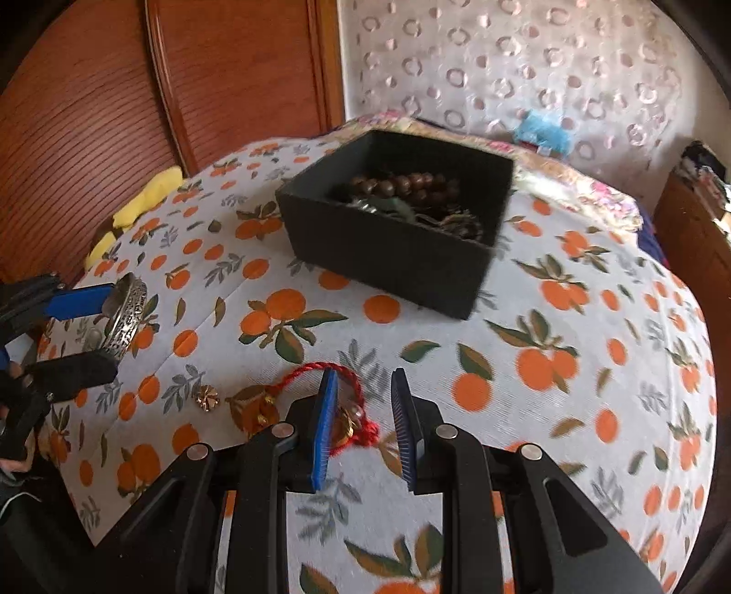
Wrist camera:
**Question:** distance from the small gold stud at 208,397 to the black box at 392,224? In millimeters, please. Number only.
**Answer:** 136

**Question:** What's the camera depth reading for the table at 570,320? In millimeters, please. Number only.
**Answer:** 153

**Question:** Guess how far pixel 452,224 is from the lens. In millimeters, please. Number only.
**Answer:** 186

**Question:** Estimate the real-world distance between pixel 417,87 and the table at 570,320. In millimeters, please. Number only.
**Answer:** 2099

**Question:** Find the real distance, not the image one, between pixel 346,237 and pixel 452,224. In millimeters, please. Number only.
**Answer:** 82

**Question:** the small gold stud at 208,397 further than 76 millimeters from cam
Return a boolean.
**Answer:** true

